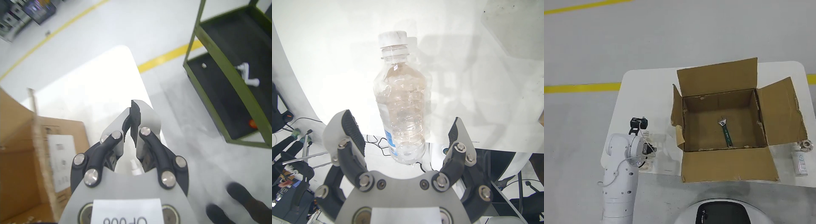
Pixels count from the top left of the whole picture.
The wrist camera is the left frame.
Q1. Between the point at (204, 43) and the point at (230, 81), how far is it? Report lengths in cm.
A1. 23.5

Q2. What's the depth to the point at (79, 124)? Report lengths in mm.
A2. 351

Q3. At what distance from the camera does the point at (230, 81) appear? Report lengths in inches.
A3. 16.8

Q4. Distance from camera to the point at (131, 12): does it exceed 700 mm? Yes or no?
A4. yes

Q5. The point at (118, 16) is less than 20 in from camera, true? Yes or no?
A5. no

